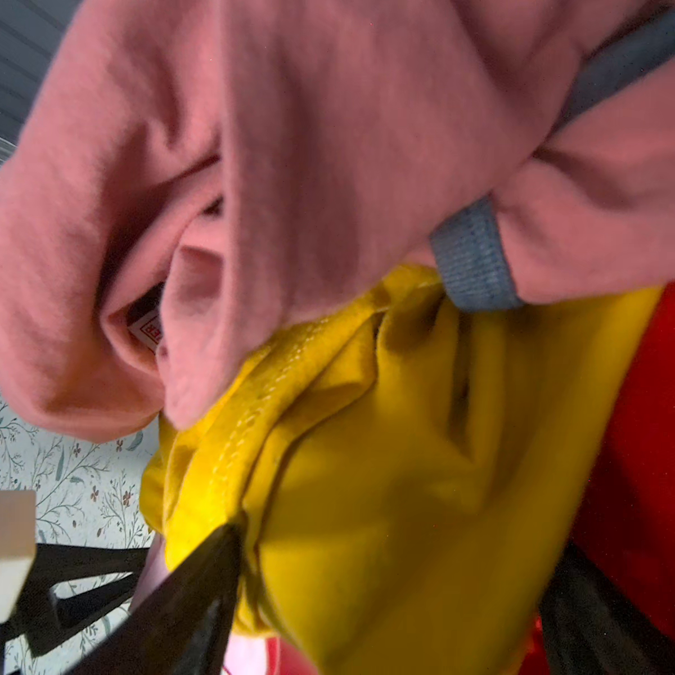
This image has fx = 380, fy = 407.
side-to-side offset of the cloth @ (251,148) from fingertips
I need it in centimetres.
Roughly 1.9 cm left.
